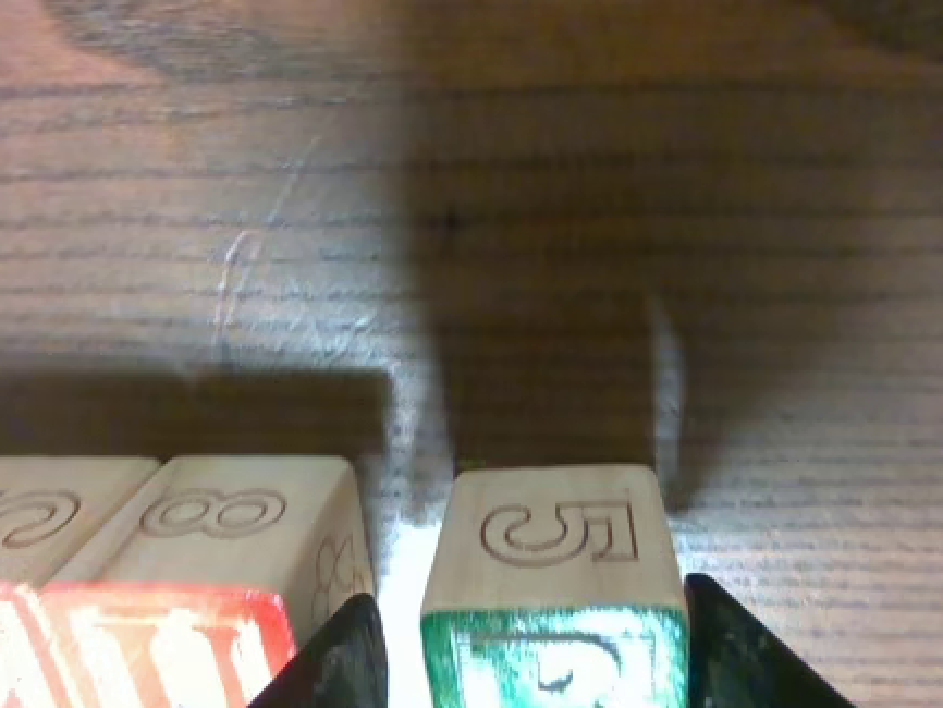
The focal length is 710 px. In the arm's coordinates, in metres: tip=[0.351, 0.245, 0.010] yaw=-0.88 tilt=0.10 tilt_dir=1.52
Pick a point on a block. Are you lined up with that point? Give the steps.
Block: pixel (556, 628)
Going straight down, the gripper lands at: (512, 648)
Offset right in the image ≈ 0.006 m
Offset up in the image ≈ 0.013 m
Image right, in the arm's axes = (cos(yaw), sin(yaw)) = (cos(-0.88), sin(-0.88)) = (0.637, -0.771)
Image up, in the arm's axes = (-sin(yaw), cos(yaw)) = (0.771, 0.637)
Move = offset right · image right + offset up · image up = 0.006 · (0.637, -0.771) + 0.013 · (0.771, 0.637) = (0.014, 0.004) m
New position = tip + move = (0.351, 0.245) + (0.014, 0.004) = (0.365, 0.249) m
Length of the move = √(0.014² + 0.004²) = 0.015 m
Lined up (within 0.02 m)? 0.015 < 0.02, so yes
